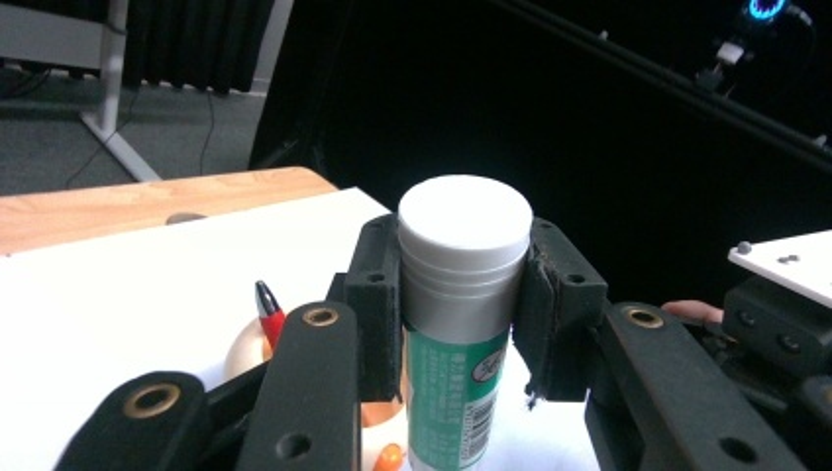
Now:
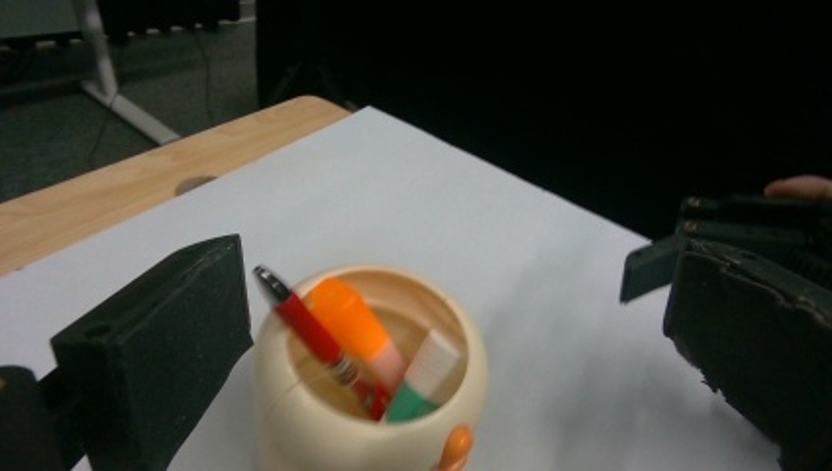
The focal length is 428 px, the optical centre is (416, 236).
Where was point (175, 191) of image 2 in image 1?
[167, 220]
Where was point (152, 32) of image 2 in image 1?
[164, 85]
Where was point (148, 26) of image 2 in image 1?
[162, 79]
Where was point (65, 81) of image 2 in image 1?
[65, 108]
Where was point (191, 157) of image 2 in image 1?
[187, 195]
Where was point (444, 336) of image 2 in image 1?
hidden
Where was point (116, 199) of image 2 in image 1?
[110, 215]
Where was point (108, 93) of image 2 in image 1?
[106, 128]
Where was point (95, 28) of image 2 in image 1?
[115, 70]
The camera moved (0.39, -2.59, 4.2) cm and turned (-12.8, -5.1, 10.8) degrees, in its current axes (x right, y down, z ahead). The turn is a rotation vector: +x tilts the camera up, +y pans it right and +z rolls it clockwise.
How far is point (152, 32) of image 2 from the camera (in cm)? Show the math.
Match in image 1: (164, 85)
Lens distortion: small
Corrected for the turn = (164, 85) rotated by (12.8, 5.1, -10.8) degrees = (158, 30)
Disparity in x = 158 − 152 = 6 px, too small to triangulate
Depth ≈ 197.1 cm
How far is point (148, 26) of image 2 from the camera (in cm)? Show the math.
Match in image 1: (162, 79)
Lens distortion: small
Corrected for the turn = (162, 79) rotated by (12.8, 5.1, -10.8) degrees = (154, 24)
Disparity in x = 154 − 148 = 6 px, too small to triangulate
Depth ≈ 194.5 cm
